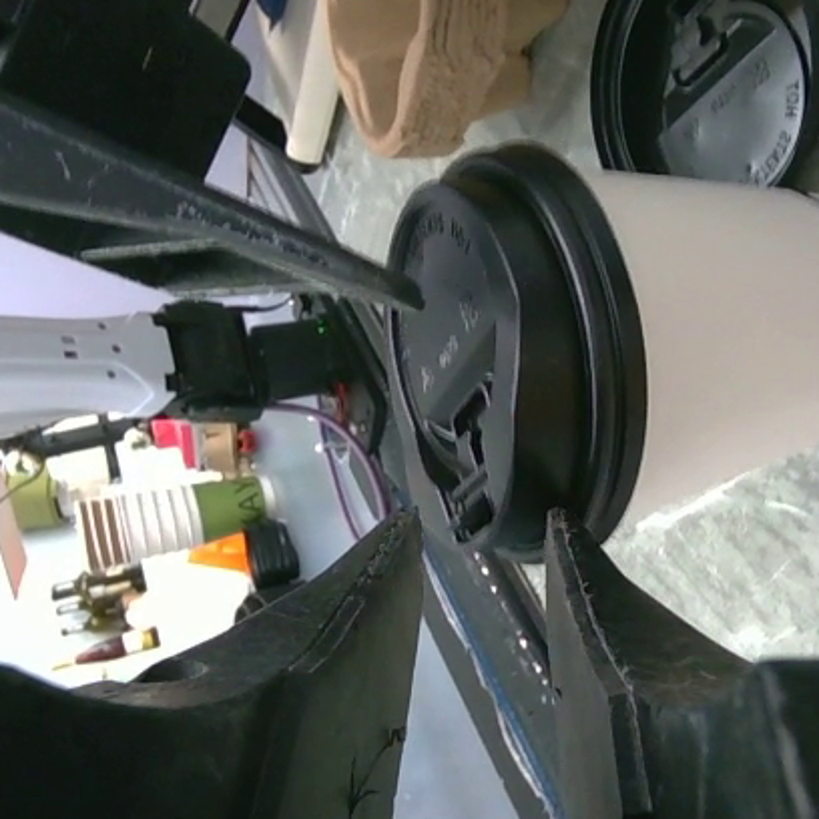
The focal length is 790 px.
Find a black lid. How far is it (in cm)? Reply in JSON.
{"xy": [520, 380], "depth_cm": 14.2}
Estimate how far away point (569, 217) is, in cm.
14.3
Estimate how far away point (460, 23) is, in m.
0.274
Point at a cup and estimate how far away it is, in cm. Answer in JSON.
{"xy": [631, 340], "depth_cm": 14.2}
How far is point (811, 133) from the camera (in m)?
0.217
